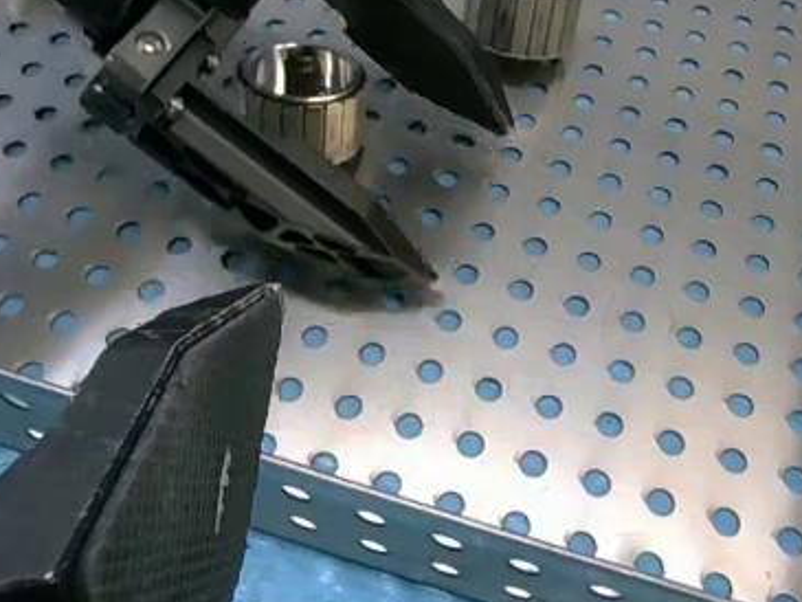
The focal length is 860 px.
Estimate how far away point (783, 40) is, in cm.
28.5
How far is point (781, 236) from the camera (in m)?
0.236
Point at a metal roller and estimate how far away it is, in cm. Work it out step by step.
Pixel: (524, 5)
Edge pixels: (466, 2), (574, 20)
Span in the image = √((574 − 466)² + (20 − 2)²) = 109 px
Actual span ≈ 3.4 cm
Depth = focal length × actual span ÷ span in the image = 860 × 3.4 ÷ 109 = 26.8 cm
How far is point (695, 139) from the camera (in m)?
0.257
